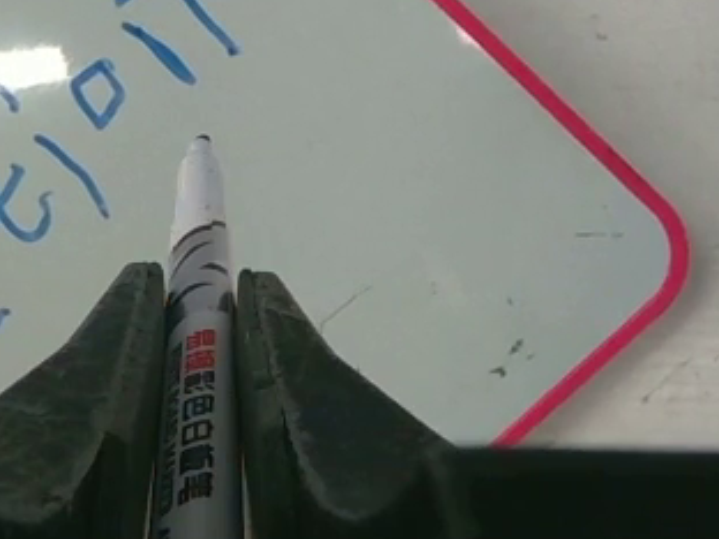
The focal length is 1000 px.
The grey marker near (x=197, y=219) is how far from the camera? Answer: The camera's distance to the grey marker near (x=197, y=219) comes out to 0.154 m.
What's the z-distance of the spot at pixel (x=10, y=441) from the camera? Answer: Relative to the camera, the spot at pixel (x=10, y=441) sits at a depth of 0.080 m.
What's the camera depth reading for the spot at pixel (x=708, y=480)? Answer: In this image, the depth of the spot at pixel (x=708, y=480) is roughly 0.036 m.
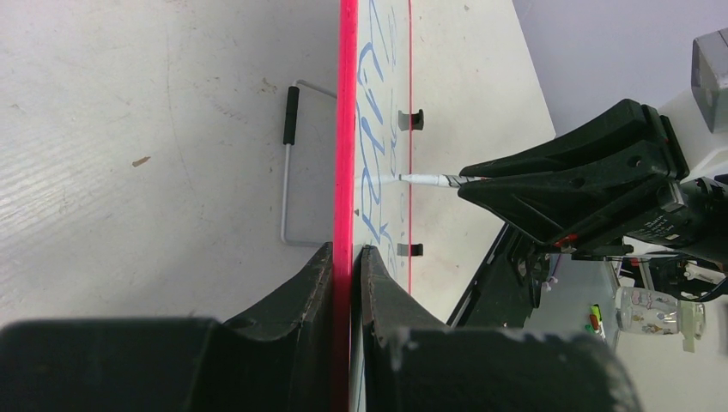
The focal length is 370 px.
The spot at pixel (x=654, y=190) is how far from the camera? Answer: The camera's distance to the spot at pixel (x=654, y=190) comes out to 0.217 m.
What's the z-distance of the spot at pixel (x=84, y=57) from the camera? Answer: Relative to the camera, the spot at pixel (x=84, y=57) sits at a depth of 0.238 m.
What's the camera depth reading for the spot at pixel (x=514, y=276)? Answer: In this image, the depth of the spot at pixel (x=514, y=276) is roughly 0.608 m.
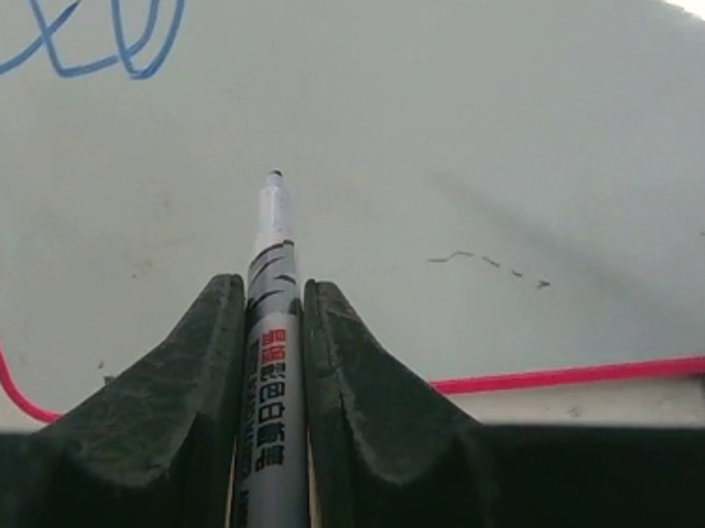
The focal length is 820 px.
The whiteboard near (x=550, y=163) is how far from the camera? Answer: The camera's distance to the whiteboard near (x=550, y=163) comes out to 0.271 m.
What's the z-distance of the grey marker near (x=270, y=313) from the camera? Answer: Relative to the camera, the grey marker near (x=270, y=313) sits at a depth of 0.130 m.
What's the camera depth reading for the spot at pixel (x=685, y=326)? Answer: In this image, the depth of the spot at pixel (x=685, y=326) is roughly 0.295 m.
